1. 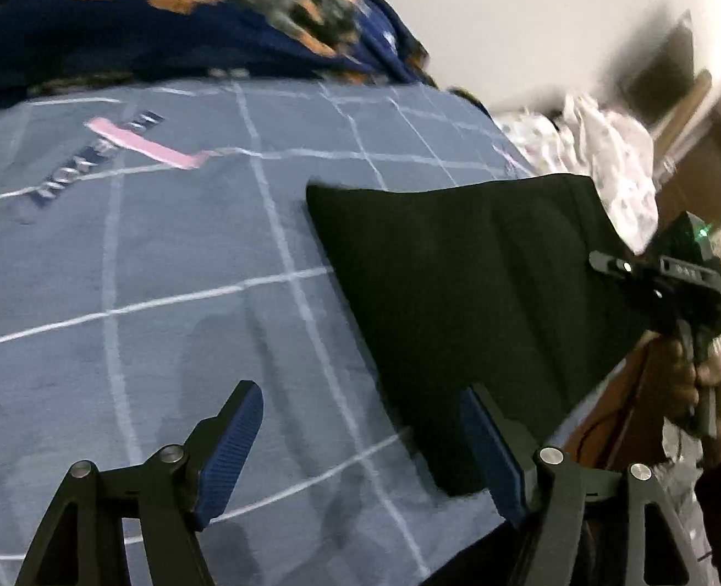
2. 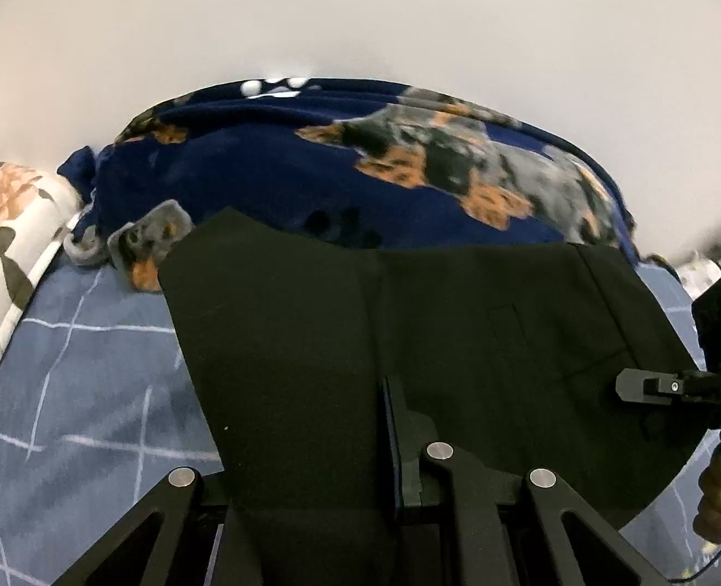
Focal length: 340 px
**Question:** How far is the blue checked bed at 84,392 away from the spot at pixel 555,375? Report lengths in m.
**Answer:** approx. 0.323 meters

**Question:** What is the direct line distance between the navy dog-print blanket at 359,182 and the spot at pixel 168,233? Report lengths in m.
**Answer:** approx. 0.168 meters

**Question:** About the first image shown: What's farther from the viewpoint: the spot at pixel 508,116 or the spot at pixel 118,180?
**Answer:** the spot at pixel 508,116

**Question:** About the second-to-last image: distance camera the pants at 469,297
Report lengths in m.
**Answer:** approx. 0.217 meters

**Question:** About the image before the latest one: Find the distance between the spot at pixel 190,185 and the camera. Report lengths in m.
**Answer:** approx. 0.223 meters

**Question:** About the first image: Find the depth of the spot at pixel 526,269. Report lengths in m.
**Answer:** approx. 0.233 meters

